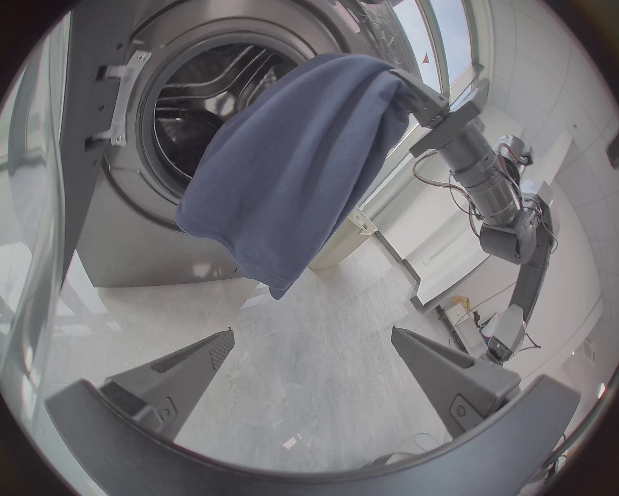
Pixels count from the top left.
In this image, the depth of the spot at <427, 203> is roughly 1.91 m.
The distance from the camera to the spot at <458, 249> is 1.78 m.
The distance between the lens and the spot at <367, 338> is 0.79 m.
Of the pair the spot at <247, 318> and the spot at <361, 274>, the one farther out is the spot at <361, 274>.
